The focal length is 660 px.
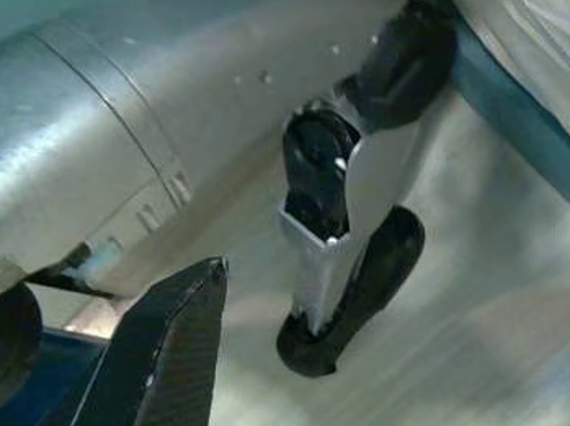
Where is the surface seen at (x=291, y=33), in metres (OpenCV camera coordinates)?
(0.004, -0.091, 0.336)

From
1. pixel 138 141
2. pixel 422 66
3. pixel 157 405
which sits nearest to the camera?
pixel 157 405

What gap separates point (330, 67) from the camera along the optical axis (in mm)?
368

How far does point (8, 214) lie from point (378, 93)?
224 millimetres

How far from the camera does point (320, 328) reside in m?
0.603

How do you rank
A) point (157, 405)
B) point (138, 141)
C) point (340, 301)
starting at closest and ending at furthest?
1. point (157, 405)
2. point (138, 141)
3. point (340, 301)

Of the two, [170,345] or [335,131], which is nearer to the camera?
[170,345]

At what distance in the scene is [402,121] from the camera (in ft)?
1.462

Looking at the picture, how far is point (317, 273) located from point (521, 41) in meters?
0.253

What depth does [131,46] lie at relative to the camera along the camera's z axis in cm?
28.6

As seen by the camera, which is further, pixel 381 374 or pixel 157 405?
pixel 381 374

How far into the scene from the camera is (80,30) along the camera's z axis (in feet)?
0.941

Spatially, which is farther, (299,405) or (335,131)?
(299,405)

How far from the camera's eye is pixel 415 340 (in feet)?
2.151

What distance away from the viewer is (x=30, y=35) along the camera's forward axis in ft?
0.931

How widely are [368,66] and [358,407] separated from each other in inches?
15.17

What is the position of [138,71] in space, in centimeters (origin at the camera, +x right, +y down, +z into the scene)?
(-6.0, -5.9, 28.3)

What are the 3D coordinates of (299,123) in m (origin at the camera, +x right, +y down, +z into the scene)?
(0.011, -0.060, 0.448)

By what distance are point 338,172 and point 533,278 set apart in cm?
28.9

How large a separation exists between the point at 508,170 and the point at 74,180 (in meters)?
0.502

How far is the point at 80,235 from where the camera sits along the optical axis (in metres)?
0.287

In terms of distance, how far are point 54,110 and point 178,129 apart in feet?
0.179

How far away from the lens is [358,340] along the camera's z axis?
677mm
